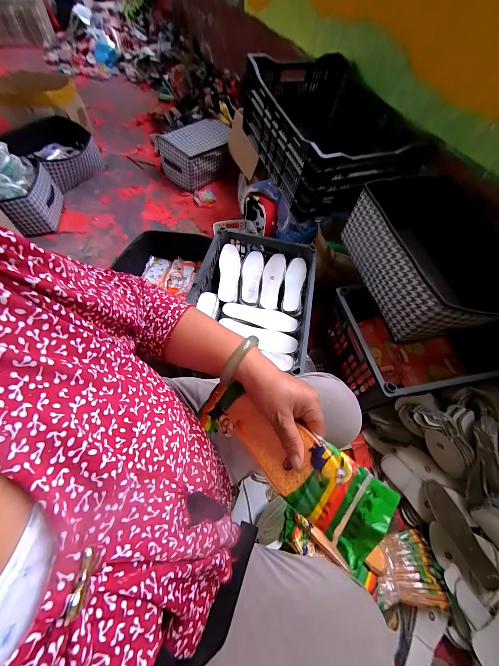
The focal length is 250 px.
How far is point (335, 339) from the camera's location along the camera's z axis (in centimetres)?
85.8

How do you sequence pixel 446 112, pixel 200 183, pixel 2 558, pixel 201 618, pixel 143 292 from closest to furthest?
pixel 2 558, pixel 201 618, pixel 143 292, pixel 446 112, pixel 200 183

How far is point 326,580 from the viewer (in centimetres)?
34.2

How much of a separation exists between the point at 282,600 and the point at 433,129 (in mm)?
1252

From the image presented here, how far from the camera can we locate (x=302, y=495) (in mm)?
263

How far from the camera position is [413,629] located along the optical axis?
57.6 cm

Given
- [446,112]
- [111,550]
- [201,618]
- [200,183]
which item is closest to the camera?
[111,550]

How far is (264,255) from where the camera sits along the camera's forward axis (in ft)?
2.909

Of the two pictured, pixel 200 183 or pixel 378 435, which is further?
pixel 200 183

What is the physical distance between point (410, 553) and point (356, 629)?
0.447 m

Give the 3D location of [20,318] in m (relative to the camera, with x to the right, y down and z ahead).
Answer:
(-0.151, -0.010, 0.166)

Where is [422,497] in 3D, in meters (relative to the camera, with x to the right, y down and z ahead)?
(0.467, 0.443, 0.679)

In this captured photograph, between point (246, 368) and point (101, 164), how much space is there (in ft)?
6.612

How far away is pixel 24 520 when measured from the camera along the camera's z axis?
135mm

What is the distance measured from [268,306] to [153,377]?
0.561 metres

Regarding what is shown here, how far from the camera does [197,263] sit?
1.059 meters

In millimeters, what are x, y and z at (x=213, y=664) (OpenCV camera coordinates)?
(-39, 364, 277)

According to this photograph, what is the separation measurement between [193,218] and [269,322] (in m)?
0.949

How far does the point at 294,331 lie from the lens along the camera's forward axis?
2.385 ft

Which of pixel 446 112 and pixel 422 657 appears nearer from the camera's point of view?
pixel 422 657

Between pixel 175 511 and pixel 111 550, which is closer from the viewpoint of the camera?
pixel 111 550

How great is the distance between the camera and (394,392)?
1.957ft

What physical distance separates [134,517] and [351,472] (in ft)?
0.646
